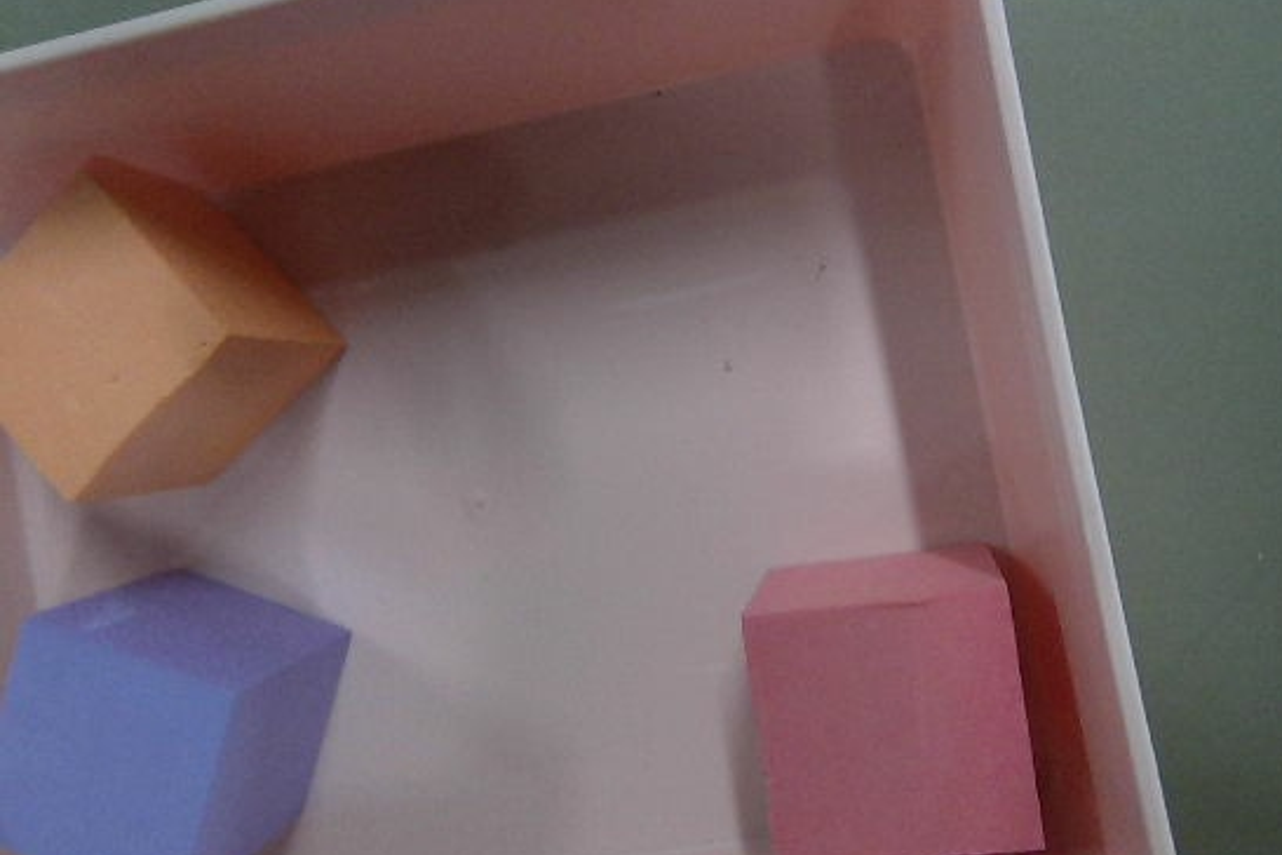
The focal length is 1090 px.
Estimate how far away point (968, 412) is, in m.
0.312
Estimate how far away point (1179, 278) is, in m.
0.307
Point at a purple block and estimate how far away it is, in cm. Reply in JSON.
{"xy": [170, 701], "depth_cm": 27.7}
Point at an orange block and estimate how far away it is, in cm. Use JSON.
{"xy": [158, 339], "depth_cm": 27.8}
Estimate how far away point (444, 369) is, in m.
0.332
